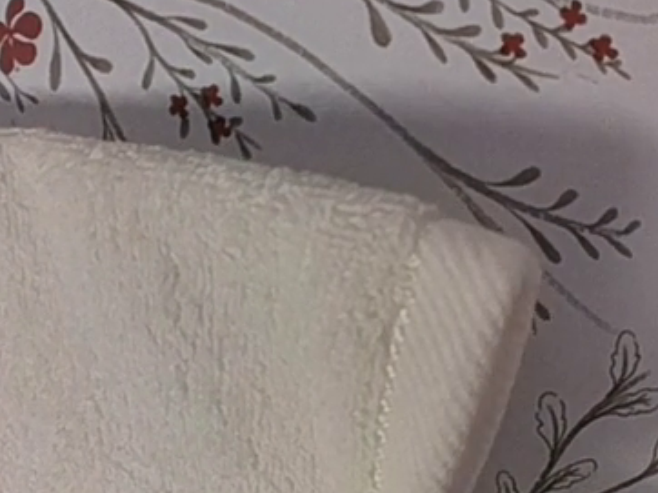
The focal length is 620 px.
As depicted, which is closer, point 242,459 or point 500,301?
point 500,301

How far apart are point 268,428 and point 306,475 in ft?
0.04

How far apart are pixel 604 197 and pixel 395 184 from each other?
33 mm

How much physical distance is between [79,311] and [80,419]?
0.03 metres

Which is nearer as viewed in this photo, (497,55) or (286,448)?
(497,55)

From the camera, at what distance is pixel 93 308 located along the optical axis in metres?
0.11

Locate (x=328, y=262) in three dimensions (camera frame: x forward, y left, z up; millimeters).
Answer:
(95, 0, -2)

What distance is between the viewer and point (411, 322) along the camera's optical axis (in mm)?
93

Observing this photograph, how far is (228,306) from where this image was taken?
0.10 m

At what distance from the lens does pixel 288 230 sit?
0.10m

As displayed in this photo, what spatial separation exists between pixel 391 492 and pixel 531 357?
33 millimetres

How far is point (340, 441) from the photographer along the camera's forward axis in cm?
10.4

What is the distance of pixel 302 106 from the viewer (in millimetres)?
97

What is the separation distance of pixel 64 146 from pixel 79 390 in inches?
2.00

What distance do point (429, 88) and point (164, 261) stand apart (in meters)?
0.05

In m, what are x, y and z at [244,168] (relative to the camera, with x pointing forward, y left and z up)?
(0.097, 0.013, 0.012)

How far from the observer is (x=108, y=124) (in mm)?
109

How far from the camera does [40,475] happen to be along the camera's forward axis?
0.14 m

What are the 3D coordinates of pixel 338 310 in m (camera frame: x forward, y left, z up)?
(0.097, -0.002, -0.010)

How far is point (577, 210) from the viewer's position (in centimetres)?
8.9
